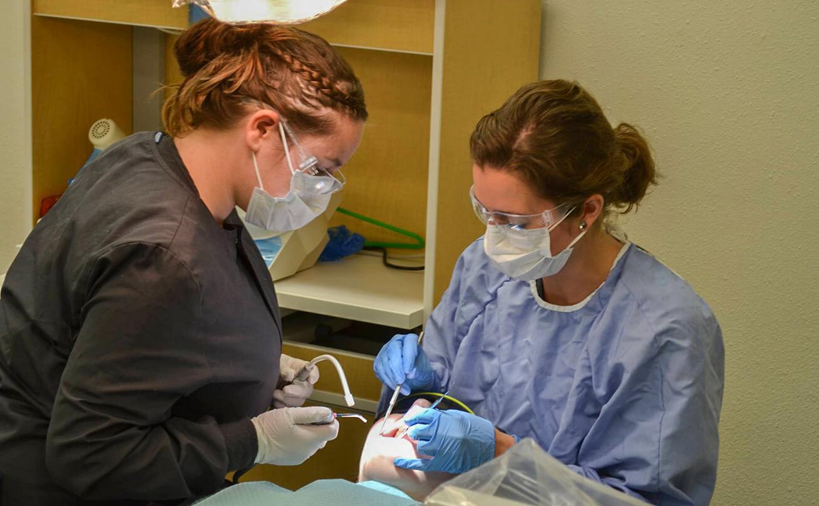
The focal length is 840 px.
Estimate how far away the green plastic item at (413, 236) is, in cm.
238.5
